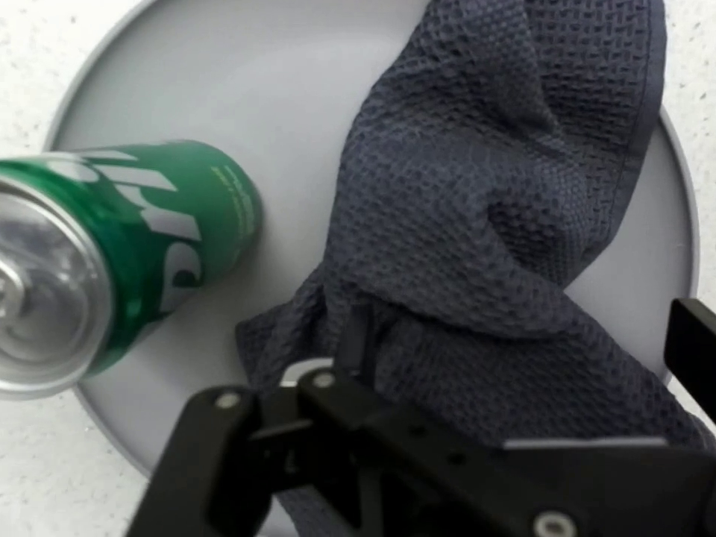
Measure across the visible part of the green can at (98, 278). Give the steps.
Real span ≈ 5.7 cm
Edge pixels: (87, 150), (106, 369)
Span in the image = √((106 − 87)² + (369 − 150)²) = 220 px
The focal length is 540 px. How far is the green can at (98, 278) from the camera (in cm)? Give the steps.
Depth = focal length × real span ÷ span in the image = 540 × 5.7 ÷ 220 = 14.0 cm
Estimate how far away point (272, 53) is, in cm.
20.5
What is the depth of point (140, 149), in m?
0.168
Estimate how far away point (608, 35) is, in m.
0.188
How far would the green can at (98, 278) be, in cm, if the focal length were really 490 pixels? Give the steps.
Depth = focal length × real span ÷ span in the image = 490 × 5.7 ÷ 220 = 12.7 cm
